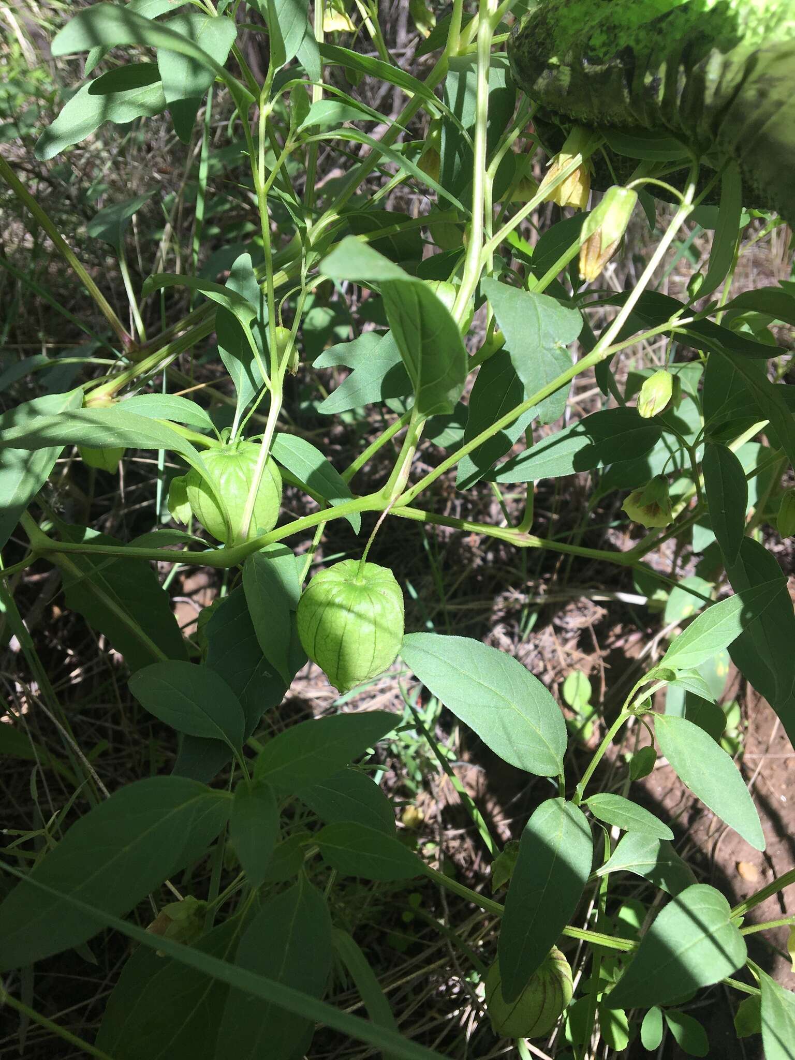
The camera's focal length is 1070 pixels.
Measured across, the ripening tomatillo husk at 351,621 comes to 2.8cm.
Between the yellow flower at 605,230 and the green lance-shaped leaf at 542,889, the physically larger object is the green lance-shaped leaf.
The camera is separated from the green lance-shaped leaf at 542,889 by 26.9cm.
Measured in 3D, the distance from the green lance-shaped leaf at 542,889 to the ripening tomatillo husk at 351,621 is 8.3cm.
